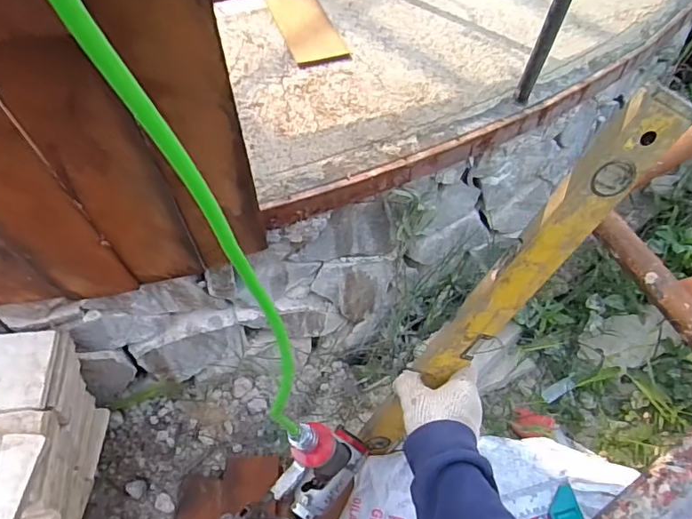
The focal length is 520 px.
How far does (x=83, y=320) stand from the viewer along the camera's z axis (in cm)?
68.4

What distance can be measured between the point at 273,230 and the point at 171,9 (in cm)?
30.7

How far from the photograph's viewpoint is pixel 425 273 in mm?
881

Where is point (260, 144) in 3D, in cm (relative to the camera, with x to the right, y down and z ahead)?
(-10.2, -13.9, 68.3)

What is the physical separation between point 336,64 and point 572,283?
567 mm

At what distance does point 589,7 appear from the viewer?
0.916 meters

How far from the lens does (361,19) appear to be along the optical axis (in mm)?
873

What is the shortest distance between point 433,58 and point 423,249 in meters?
0.284

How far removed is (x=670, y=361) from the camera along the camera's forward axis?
813 millimetres

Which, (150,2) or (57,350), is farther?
(57,350)

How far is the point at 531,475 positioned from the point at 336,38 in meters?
0.698

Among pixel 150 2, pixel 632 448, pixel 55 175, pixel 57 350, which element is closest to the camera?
pixel 150 2

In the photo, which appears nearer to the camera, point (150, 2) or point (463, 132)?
point (150, 2)

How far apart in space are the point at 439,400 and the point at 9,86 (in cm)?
45.6

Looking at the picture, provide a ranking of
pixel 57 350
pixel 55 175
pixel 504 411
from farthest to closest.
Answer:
pixel 504 411, pixel 57 350, pixel 55 175

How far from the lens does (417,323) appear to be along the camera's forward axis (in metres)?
0.917

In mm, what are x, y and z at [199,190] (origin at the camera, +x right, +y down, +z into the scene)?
(-68, -31, 263)

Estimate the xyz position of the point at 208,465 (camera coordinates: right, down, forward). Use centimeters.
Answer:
(-20.5, 31.3, 78.6)

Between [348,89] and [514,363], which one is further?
[514,363]

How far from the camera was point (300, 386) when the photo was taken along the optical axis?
87.3cm

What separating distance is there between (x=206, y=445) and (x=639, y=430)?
680 millimetres

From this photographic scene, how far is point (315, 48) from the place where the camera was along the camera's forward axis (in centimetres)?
81.5

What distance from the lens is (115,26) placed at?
14.47 inches
